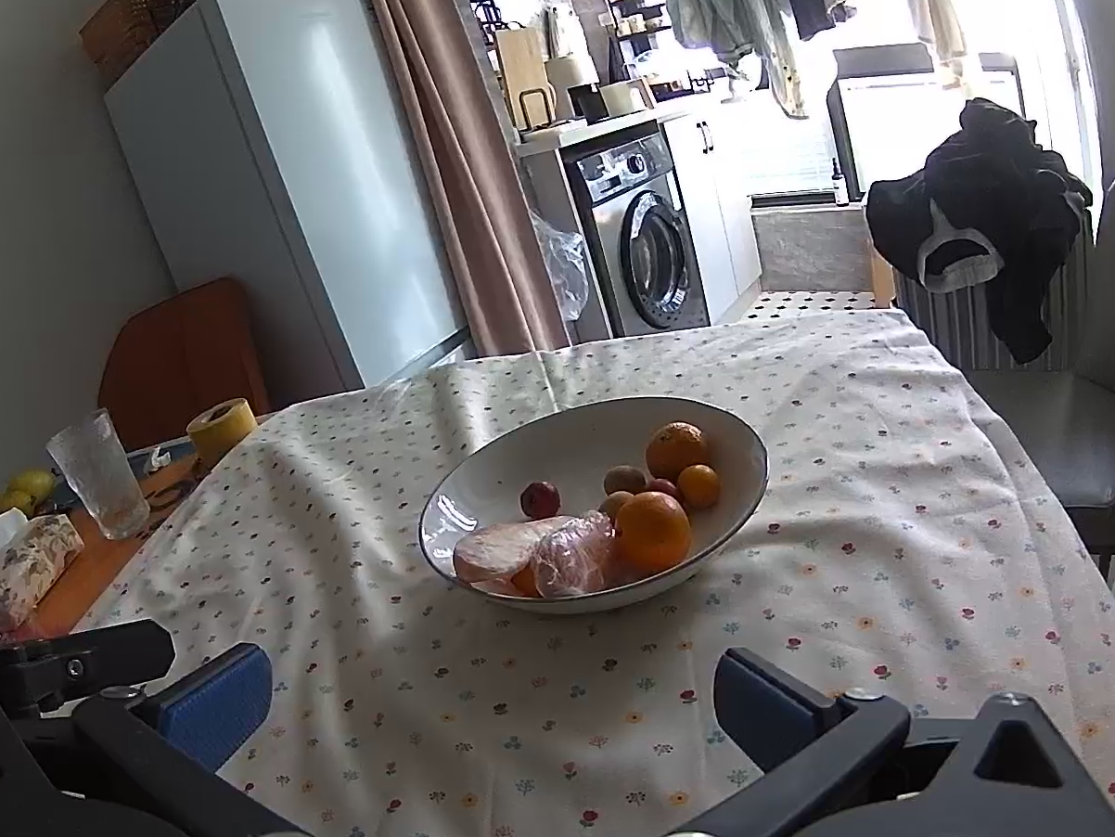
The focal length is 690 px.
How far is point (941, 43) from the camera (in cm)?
133.2
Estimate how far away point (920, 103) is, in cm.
194.5
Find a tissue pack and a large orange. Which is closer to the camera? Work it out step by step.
Tissue pack: pixel (25, 565), depth: about 58.1 cm
Large orange: pixel (653, 530), depth: about 34.0 cm
Depths: 34.0 < 58.1
Closer: large orange
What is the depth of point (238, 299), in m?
1.28
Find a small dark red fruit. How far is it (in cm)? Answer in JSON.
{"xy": [540, 497], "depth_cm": 43.0}
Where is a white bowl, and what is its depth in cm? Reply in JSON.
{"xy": [735, 440], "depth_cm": 39.6}
